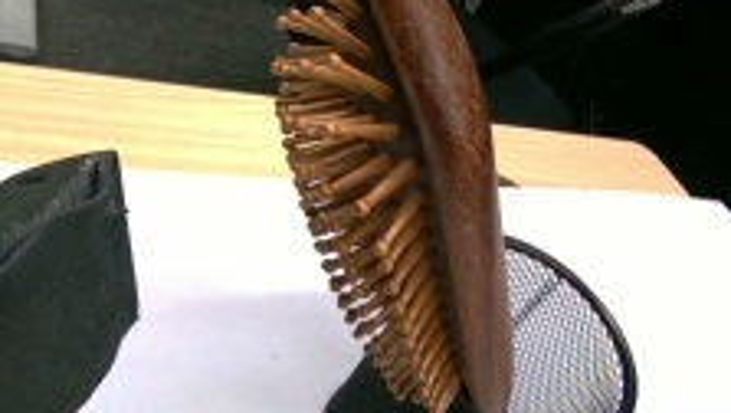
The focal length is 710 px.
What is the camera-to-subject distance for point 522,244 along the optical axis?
0.917ft

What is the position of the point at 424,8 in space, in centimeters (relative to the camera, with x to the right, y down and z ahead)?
(1.1, -3.7, 13.1)

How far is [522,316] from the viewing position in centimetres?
29.9

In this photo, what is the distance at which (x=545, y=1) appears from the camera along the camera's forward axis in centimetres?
143.7

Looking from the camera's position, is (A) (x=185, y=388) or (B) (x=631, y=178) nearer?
(A) (x=185, y=388)

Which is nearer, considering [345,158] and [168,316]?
[345,158]

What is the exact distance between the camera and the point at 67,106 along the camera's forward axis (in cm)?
39.8

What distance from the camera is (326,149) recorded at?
0.140 meters

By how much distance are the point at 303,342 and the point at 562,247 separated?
21.4 centimetres

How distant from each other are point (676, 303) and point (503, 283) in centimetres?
38.2

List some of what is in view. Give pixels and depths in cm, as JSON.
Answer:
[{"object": "wooden hairbrush", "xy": [411, 178], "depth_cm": 13.4}]

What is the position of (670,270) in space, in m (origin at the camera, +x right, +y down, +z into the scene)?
(0.226, 0.048, 0.511)

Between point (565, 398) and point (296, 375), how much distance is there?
11.6cm

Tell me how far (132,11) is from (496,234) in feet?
5.195

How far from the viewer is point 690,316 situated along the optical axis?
481mm

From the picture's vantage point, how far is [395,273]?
0.465ft

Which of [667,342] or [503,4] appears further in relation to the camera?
[503,4]

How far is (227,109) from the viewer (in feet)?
1.487
